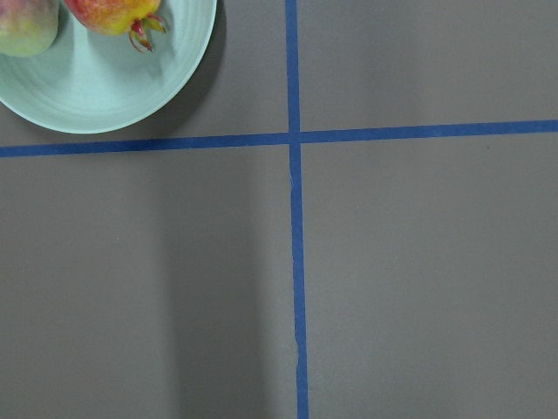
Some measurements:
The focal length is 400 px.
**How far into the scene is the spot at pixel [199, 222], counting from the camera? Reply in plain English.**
It's about 368 mm away.

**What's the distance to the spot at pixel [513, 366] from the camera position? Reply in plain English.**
About 354 mm.

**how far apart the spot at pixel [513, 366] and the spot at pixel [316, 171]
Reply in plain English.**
approx 245 mm

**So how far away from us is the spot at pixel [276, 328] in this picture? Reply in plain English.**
It's about 369 mm away.

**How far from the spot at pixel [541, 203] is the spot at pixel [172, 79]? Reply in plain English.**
~333 mm

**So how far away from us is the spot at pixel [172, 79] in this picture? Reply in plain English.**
The camera is 344 mm from the spot at pixel [172, 79].

